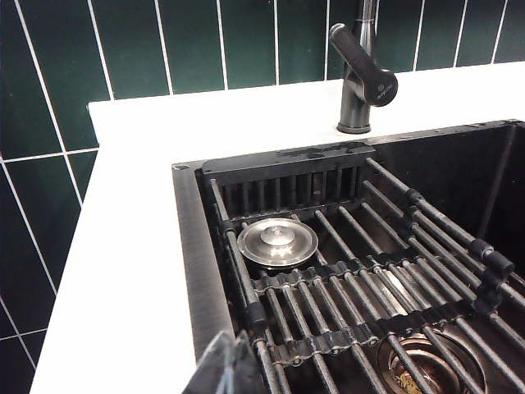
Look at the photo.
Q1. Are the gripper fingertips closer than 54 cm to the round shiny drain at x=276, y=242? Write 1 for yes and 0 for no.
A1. 1

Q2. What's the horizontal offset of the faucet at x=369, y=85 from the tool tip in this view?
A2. right 122 mm

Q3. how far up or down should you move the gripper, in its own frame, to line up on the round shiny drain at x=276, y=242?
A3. down 148 mm

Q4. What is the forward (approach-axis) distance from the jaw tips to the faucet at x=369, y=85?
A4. 380 mm

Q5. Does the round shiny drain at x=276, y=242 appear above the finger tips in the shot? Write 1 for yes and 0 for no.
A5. 1

